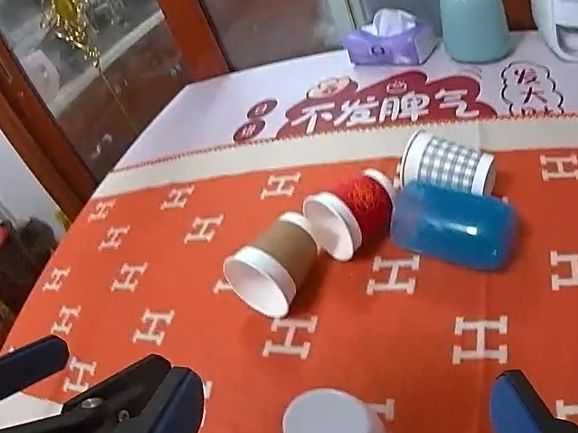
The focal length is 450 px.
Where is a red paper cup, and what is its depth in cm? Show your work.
Location: (349, 214)
Edge pixels: (340, 184), (368, 241)
Size in the image = √((368 - 340)² + (241 - 184)²) = 64 px
True size ≈ 6.4 cm
Depth = focal length × true size / size in the image = 450 × 6.4 / 64 = 45.0 cm
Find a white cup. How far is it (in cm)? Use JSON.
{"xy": [333, 431], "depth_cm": 25.6}
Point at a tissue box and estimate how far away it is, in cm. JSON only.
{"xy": [409, 47], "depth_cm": 70.4}
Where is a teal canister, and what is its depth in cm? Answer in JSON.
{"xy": [474, 30], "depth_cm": 63.3}
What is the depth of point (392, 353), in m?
0.384
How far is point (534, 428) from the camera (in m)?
0.094
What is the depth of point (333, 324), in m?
0.421
